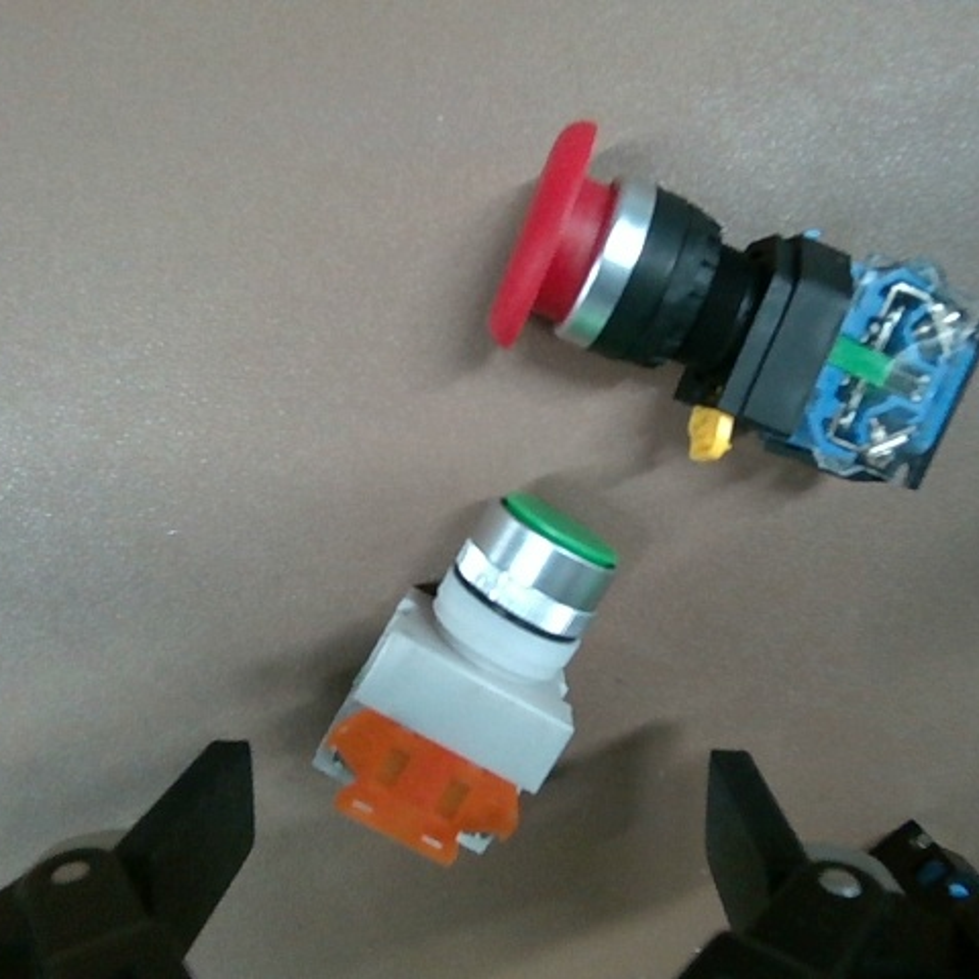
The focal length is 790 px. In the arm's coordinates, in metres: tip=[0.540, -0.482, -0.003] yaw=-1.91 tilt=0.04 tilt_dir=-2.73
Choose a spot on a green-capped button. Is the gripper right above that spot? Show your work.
Green-capped button: at (527, 508)
Where the gripper would land: (480, 797)
Error right in the picture ~ 0.011 m
Error up in the picture ~ 0.062 m
Picture right, in the arm's axes = (cos(yaw), sin(yaw)) = (cos(-1.91), sin(-1.91)) = (-0.333, -0.943)
Picture up, in the arm's axes = (-sin(yaw), cos(yaw)) = (0.943, -0.333)
Move = error right * picture right + error up * picture up = 0.011 * (-0.333, -0.943) + 0.062 * (0.943, -0.333) = (0.055, -0.031) m
Target = tip + move = (0.540, -0.482) + (0.055, -0.031) = (0.595, -0.513) m
Distance to move = sqrt(0.055**2 + (-0.031)**2) = 0.063 m
Lined up (within 0.02 m)? 0.063 >= 0.02, so no
